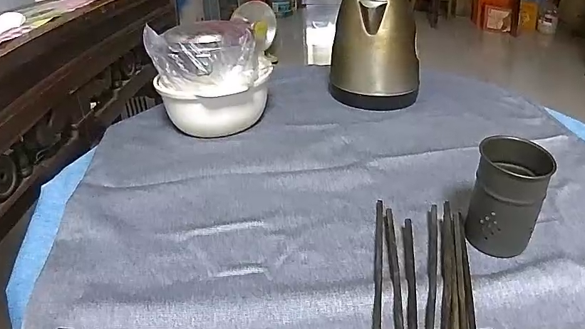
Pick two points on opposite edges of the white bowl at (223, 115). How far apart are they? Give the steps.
Actual size ≈ 14.9 cm
Opposite edges: (165, 108), (266, 101)
Apparent size = √((266 - 165)² + (108 - 101)²) = 101 px
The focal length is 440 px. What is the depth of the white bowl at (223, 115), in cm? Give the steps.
Distance = focal length × actual size / apparent size = 440 × 14.9 / 101 = 64.9 cm
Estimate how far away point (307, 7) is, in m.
4.198
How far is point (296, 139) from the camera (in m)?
0.619
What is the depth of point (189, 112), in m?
0.606
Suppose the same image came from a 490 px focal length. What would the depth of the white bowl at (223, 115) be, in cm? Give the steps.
Distance = focal length × actual size / apparent size = 490 × 14.9 / 101 = 72.3 cm
